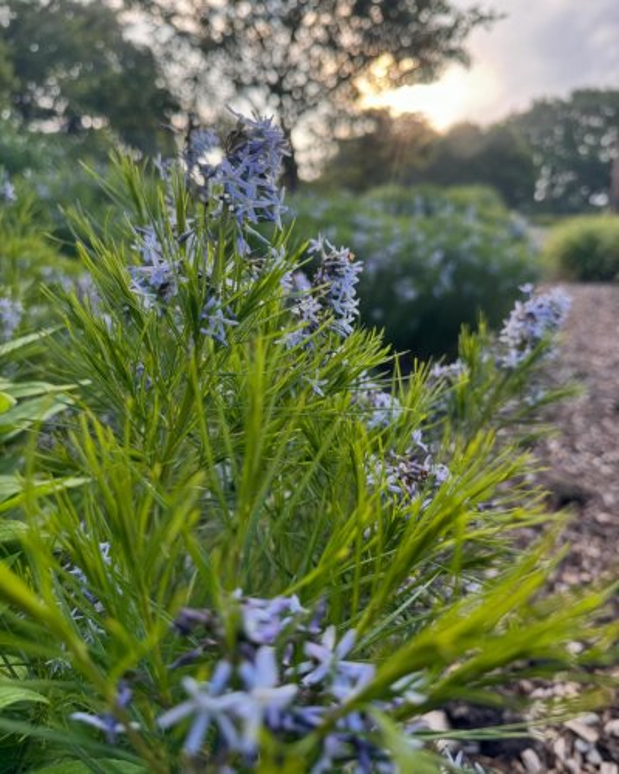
Q1. Could you check if point (492, 308) is closer to the camera than 2 metres?
A: Yes
B: No
A1. B

Q2. Determine whether the blurred green shrub at (427, 257) is positioned at a distance of less than 10 metres from the camera.
A: No
B: Yes
A2. B

Q3. What's the depth of point (457, 640) in this frame?
A: 1.02 metres
B: 1.76 metres
C: 5.24 metres
D: 3.04 metres
A3. B

Q4. Now determine: point (163, 304) or point (472, 276), which is farther from the camera?
A: point (163, 304)
B: point (472, 276)
A4. B

